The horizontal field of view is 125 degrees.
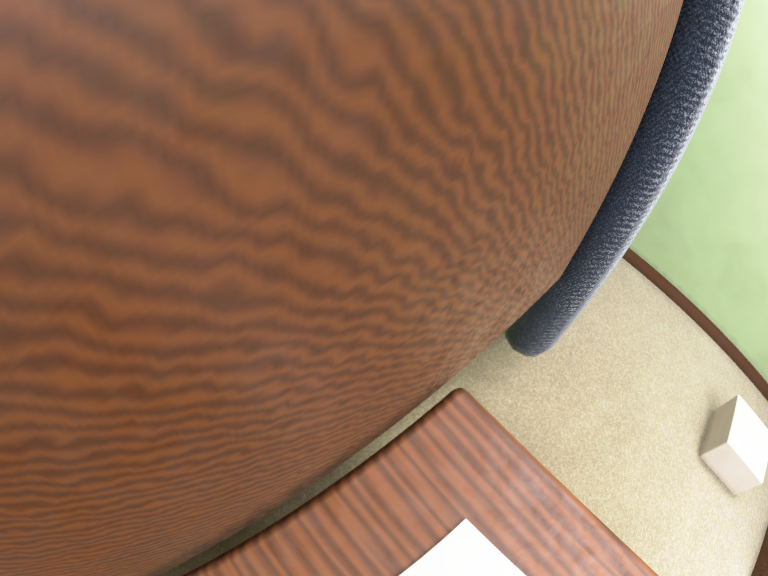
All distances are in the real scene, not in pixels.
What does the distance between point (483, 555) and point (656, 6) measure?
0.79 metres

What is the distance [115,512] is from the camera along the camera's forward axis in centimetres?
18.4

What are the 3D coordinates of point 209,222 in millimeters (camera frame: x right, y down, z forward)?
(-65, -24, 119)

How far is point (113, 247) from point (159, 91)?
0.05m

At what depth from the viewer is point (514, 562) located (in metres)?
0.39

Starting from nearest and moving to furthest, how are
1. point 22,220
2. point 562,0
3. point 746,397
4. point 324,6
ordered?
1. point 22,220
2. point 324,6
3. point 562,0
4. point 746,397

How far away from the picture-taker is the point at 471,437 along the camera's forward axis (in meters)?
0.53

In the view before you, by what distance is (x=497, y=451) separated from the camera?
0.51 m

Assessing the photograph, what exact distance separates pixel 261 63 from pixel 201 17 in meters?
0.03

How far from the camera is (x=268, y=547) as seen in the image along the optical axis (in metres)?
0.40

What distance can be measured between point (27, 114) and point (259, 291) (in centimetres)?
12.6

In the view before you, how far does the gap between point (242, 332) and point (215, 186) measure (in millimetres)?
85

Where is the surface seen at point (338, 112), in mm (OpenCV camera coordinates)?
(-18, -69, 125)

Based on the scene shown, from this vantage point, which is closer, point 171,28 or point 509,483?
point 171,28

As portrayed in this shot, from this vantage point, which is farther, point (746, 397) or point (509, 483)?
point (746, 397)

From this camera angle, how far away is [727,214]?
50.88 inches

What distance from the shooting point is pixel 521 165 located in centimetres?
26.4

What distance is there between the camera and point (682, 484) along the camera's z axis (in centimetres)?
106.6

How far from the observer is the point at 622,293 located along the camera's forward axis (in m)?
1.82

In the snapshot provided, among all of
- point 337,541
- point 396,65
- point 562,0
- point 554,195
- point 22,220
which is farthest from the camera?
point 337,541

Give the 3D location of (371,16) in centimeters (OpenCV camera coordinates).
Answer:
(-0.5, -9.9, 10.2)

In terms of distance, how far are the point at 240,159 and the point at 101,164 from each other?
4.9 centimetres

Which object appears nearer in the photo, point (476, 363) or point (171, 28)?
point (171, 28)
